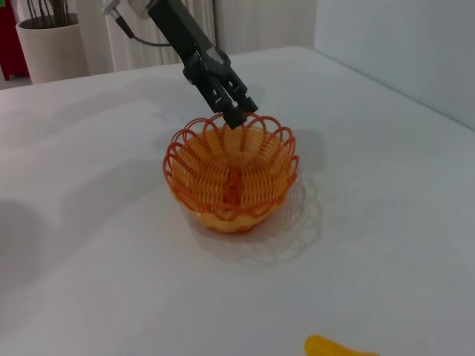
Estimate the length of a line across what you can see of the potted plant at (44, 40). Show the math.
Actual size ≈ 21.0 cm
Edge pixels: (21, 45), (79, 33)
Apparent size = √((79 − 21)² + (45 − 33)²) = 59 px
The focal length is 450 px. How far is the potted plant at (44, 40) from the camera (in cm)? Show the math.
Distance = focal length × actual size ÷ apparent size = 450 × 21.0 ÷ 59 = 160.2 cm
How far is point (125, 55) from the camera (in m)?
1.632
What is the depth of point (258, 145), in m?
0.459
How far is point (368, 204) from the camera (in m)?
0.418
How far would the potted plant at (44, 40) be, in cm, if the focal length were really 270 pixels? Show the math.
Distance = focal length × actual size ÷ apparent size = 270 × 21.0 ÷ 59 = 96.1 cm
